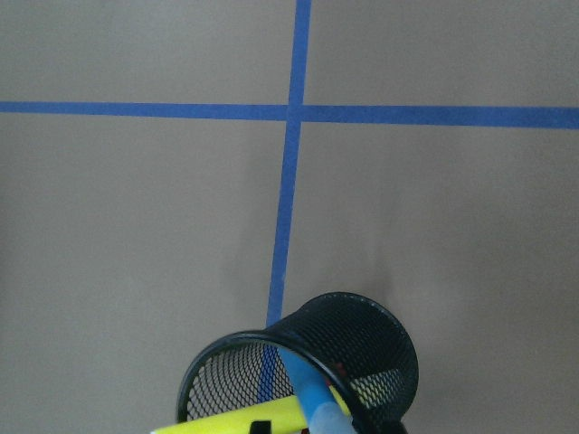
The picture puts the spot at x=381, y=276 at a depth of 0.24 m.
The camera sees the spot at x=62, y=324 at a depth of 0.36 m.
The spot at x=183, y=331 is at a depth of 0.30 m.
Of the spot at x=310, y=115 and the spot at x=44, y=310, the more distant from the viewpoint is the spot at x=44, y=310.
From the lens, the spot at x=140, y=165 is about 0.31 m away.
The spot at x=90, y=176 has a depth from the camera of 0.34 m.
